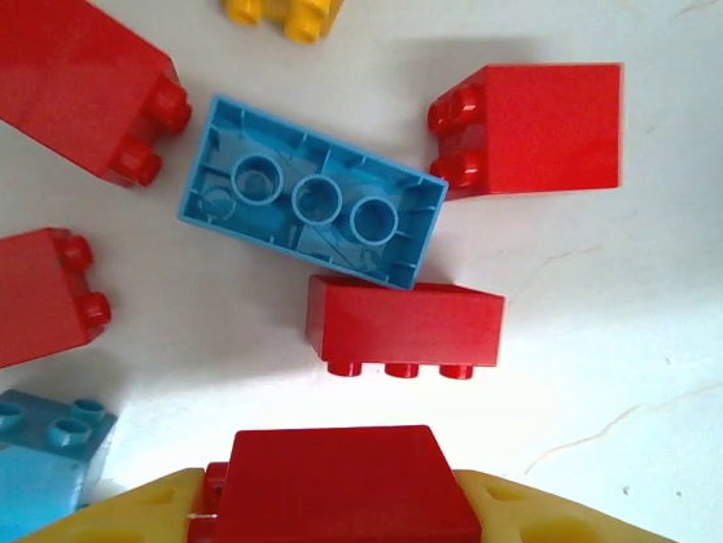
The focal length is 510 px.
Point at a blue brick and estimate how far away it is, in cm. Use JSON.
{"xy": [276, 184], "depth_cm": 13.0}
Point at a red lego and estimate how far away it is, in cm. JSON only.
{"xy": [8, 301], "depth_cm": 12.8}
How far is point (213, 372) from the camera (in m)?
0.155
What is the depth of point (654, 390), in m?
0.183
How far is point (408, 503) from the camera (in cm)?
7.7
